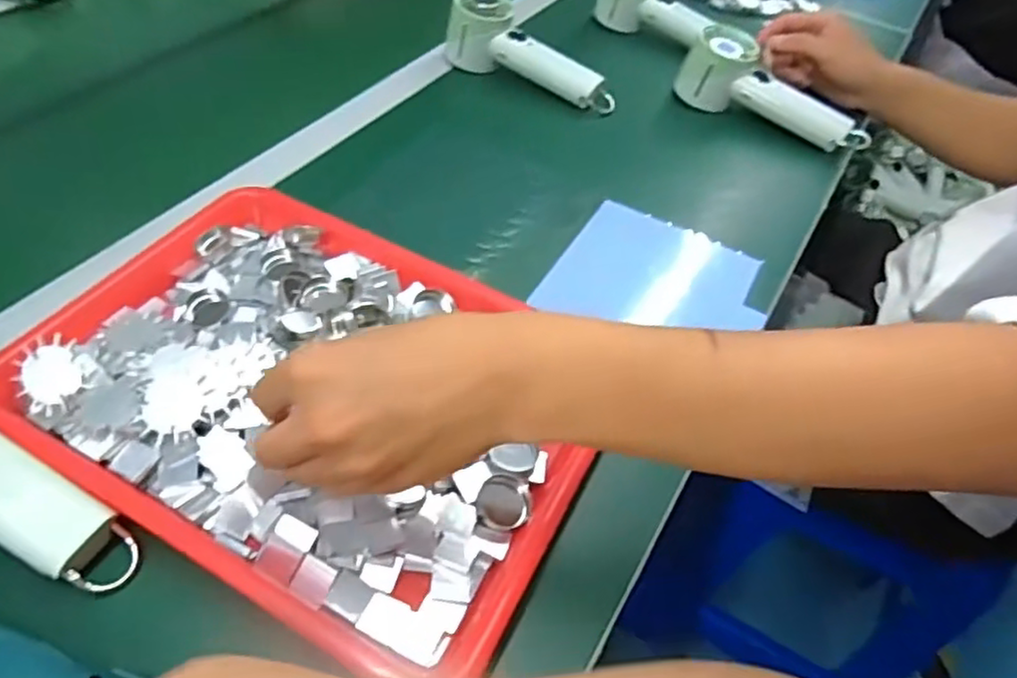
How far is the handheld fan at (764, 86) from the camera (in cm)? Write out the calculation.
Edges: (701, 32), (859, 148)
Real span: about 19.7 cm
Span in the image = sqrt((859 - 701)^2 + (148 - 32)^2) = 196 px
Focal length: about 660 px
Depth = focal length * real span / span in the image = 660 * 19.7 / 196 = 66.3 cm
